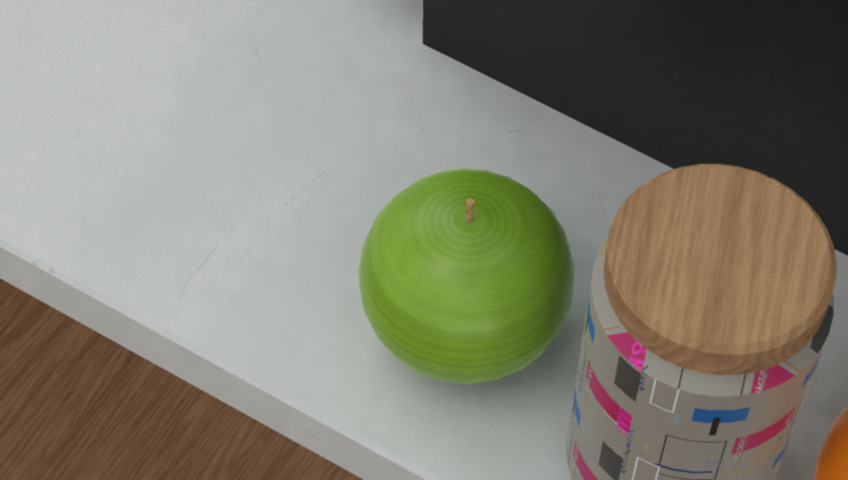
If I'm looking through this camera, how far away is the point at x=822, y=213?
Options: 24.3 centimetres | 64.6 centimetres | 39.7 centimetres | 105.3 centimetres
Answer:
64.6 centimetres
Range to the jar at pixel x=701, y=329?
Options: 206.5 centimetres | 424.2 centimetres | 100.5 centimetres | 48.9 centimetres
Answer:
48.9 centimetres
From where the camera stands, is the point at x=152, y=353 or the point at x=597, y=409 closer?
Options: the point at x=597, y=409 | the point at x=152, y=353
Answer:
the point at x=597, y=409
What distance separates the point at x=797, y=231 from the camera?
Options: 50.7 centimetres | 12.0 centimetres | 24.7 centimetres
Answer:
50.7 centimetres
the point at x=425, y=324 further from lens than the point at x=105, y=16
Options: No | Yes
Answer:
No
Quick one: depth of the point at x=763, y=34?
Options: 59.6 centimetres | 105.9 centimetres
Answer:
59.6 centimetres
